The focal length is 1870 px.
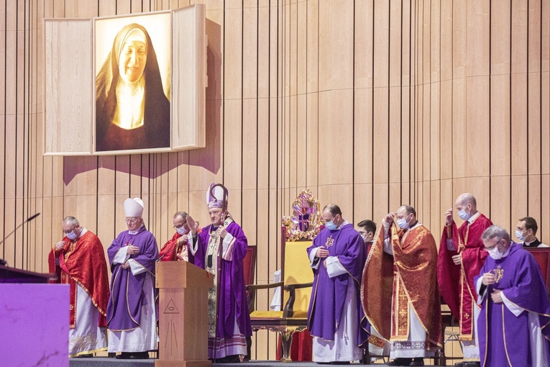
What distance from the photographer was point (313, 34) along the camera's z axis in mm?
22844

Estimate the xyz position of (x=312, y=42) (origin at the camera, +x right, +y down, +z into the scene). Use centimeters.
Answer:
(46, -173, 2286)

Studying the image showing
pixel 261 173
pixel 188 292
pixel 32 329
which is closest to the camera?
pixel 32 329

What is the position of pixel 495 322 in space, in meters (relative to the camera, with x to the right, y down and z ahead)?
(1.78, 1.13, 15.14)

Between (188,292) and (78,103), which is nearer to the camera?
(188,292)

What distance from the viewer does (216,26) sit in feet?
78.2

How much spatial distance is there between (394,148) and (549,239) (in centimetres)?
319

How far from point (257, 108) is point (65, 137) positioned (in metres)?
2.71

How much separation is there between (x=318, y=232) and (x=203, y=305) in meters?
2.94

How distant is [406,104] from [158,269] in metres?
5.84

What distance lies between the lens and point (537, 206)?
1919 cm

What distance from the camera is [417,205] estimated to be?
69.8 ft

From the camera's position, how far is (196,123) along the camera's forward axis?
76.2ft

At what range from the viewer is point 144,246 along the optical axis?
19734mm

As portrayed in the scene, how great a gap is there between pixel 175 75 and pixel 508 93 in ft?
18.1

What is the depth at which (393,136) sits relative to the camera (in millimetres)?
21672

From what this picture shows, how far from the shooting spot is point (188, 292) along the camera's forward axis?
16578 millimetres

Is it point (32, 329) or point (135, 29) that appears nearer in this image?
point (32, 329)

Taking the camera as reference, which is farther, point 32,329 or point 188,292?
point 188,292

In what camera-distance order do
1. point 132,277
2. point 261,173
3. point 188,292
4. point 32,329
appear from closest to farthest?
1. point 32,329
2. point 188,292
3. point 132,277
4. point 261,173

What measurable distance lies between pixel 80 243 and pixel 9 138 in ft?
16.8

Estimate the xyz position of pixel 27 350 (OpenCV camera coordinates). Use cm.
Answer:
(-139, 94, 1052)

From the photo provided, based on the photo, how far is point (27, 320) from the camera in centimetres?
1059
